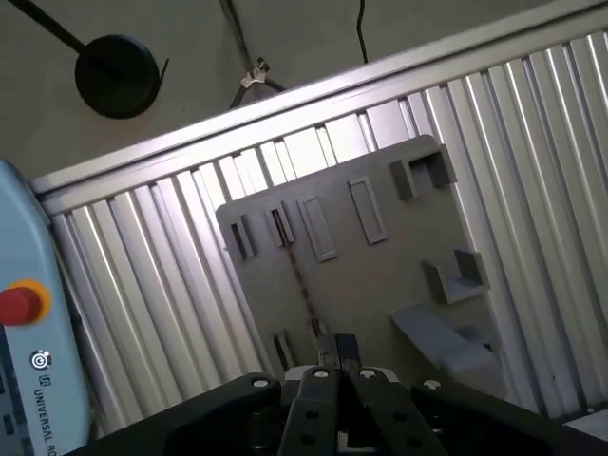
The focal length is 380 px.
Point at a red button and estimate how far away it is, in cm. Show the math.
Pixel: (20, 303)
Endpoints: (20, 288), (20, 325)
Apparent size = 325 − 288 = 37 px
Real size ≈ 2.8 cm
Depth = focal length × real size ÷ apparent size = 380 × 2.8 ÷ 37 = 28.8 cm
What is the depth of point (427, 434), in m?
0.081
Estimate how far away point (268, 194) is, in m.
0.329
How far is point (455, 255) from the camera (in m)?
0.341
